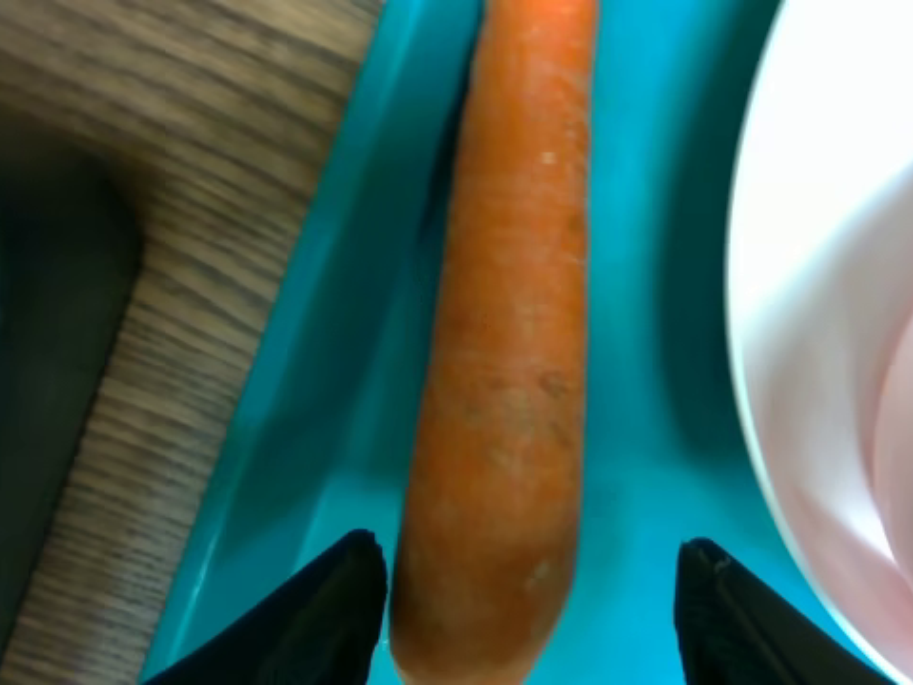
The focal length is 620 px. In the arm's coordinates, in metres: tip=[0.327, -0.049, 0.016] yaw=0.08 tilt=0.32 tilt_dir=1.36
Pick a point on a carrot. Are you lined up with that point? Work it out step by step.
Carrot: pixel (485, 554)
Spot straight below the gripper: (526, 562)
Offset right in the picture ≈ -0.006 m
Offset up in the picture ≈ 0.009 m
Picture right, in the arm's axes = (cos(yaw), sin(yaw)) = (cos(0.08), sin(0.08)) = (0.997, 0.080)
Picture up, in the arm's axes = (-sin(yaw), cos(yaw)) = (-0.080, 0.997)
Move = offset right × picture right + offset up × picture up = -0.006 × (0.997, 0.080) + 0.009 × (-0.080, 0.997) = (-0.007, 0.008) m
Goal = tip + move = (0.327, -0.049) + (-0.007, 0.008) = (0.320, -0.041) m
Distance to move = √((-0.007)² + 0.008²) = 0.011 m
Lined up (within 0.02 m)? 0.011 < 0.02, so yes
